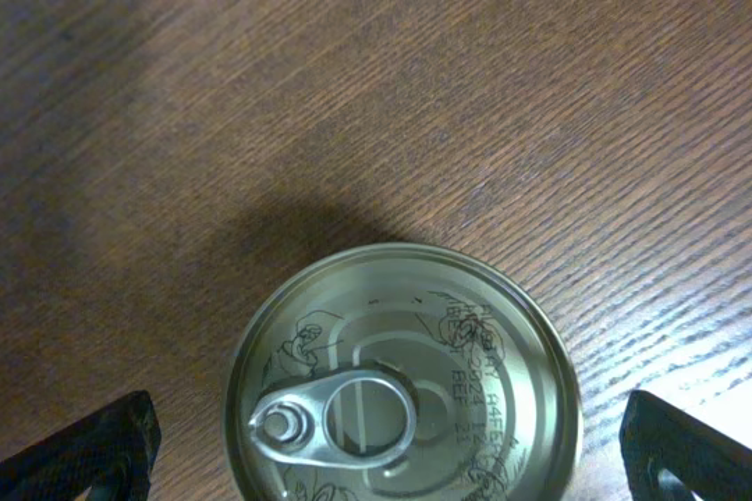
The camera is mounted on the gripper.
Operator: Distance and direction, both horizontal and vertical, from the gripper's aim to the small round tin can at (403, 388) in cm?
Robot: Right 0.3 cm, then up 0.4 cm.
